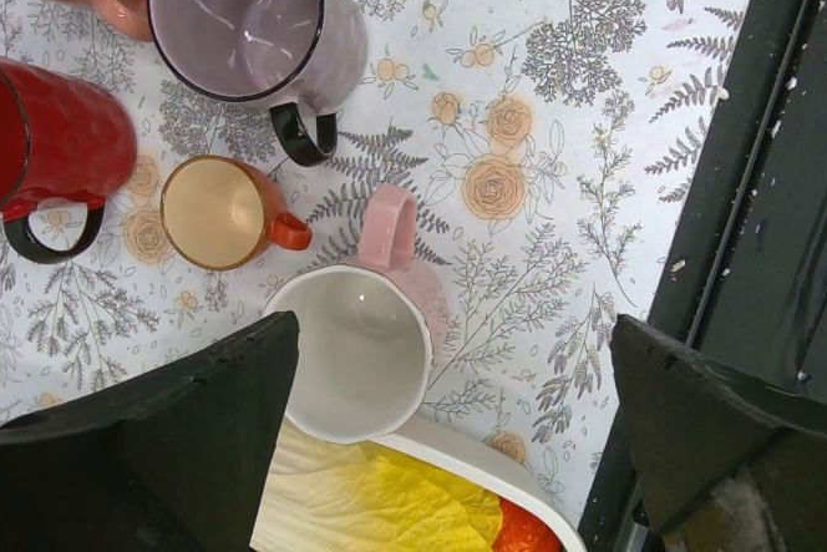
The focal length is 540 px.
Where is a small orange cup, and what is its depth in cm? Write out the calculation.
Pixel: (221, 212)
Edges: (161, 227), (281, 194)
Size in pixels = sqrt((281 - 161)^2 + (227 - 194)^2) = 124 px
Physical size: about 7.0 cm
Distance from the camera = focal length * physical size / size in pixels = 540 * 7.0 / 124 = 30.5 cm
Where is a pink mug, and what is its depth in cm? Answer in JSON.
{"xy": [358, 347], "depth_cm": 33.1}
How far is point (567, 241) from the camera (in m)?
0.333
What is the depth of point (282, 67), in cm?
33.3
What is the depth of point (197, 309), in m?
0.369
